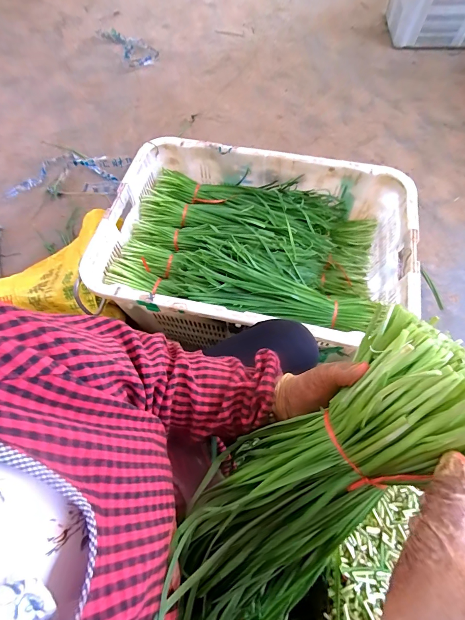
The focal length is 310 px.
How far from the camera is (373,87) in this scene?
1.358 meters

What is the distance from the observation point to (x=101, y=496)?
0.743 feet

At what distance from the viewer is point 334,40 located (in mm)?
1459

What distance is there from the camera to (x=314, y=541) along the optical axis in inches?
11.22

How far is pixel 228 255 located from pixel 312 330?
0.858ft

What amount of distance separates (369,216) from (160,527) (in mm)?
823

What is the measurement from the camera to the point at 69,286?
2.357 feet

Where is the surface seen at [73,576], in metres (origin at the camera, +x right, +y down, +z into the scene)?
(-0.101, 0.169, 0.197)

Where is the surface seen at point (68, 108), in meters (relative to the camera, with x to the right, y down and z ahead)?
(-0.637, -0.784, 1.204)

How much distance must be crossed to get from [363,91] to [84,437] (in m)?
1.680

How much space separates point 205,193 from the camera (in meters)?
0.815

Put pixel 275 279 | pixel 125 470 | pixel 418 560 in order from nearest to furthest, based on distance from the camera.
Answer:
pixel 418 560 → pixel 125 470 → pixel 275 279

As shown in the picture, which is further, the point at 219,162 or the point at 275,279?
the point at 219,162

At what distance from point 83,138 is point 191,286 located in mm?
895

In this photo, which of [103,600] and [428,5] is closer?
[103,600]

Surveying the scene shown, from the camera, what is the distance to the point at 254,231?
2.404ft

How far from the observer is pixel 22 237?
1.030 meters

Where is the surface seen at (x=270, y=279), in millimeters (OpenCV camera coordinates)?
(83, -67, 670)

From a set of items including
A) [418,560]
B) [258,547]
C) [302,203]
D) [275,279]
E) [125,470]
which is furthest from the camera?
[302,203]

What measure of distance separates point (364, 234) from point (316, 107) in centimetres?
80.7

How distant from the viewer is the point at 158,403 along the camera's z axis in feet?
1.115

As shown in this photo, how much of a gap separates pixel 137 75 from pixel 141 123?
1.059 feet

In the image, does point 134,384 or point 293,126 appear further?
point 293,126
